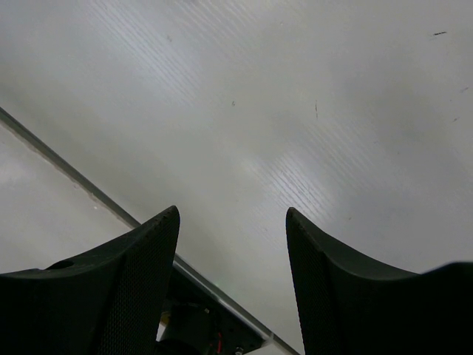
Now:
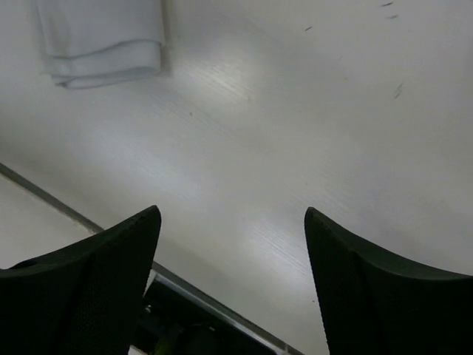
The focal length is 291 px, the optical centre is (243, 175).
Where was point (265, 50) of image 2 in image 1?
[362, 49]
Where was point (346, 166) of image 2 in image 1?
[403, 216]
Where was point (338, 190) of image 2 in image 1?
[382, 235]
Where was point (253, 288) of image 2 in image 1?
[256, 287]
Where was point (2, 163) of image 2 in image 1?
out of view
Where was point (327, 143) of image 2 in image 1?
[392, 186]
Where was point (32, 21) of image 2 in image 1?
out of view
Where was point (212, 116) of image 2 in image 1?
[260, 115]
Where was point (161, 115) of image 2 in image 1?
[193, 93]
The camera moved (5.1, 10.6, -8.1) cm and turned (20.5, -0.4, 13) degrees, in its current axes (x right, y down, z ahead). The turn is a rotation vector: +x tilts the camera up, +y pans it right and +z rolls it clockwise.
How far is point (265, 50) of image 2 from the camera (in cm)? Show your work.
Same point in image 1: (362, 49)
Lens distortion: small
With the camera's turn undone = (362, 49) rotated by (-20.5, 0.4, -13) degrees = (336, 138)
Shift in y = 138 - 50 = 88 px
Pixels from centre = 138 - 175 = -37 px
Depth = (focal length * move down - pixels from centre * move ahead) / shift = (291 * 10.6 - (-37) * (-8.1)) / 88 = (3084.6 - 299.7) / 88 = 2784.9 / 88 = 31.6 cm
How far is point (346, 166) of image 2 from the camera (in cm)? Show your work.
Same point in image 1: (403, 216)
Lens distortion: small
With the camera's turn undone = (403, 216) rotated by (-20.5, 0.4, -13) degrees = (440, 288)
Shift in y = 288 - 166 = 122 px
Pixels from centre = 288 - 175 = 113 px
Depth = (focal length * move down - pixels from centre * move ahead) / shift = (291 * 10.6 - 113 * (-8.1)) / 122 = (3084.6 - (-915.3)) / 122 = 3999.9 / 122 = 32.8 cm
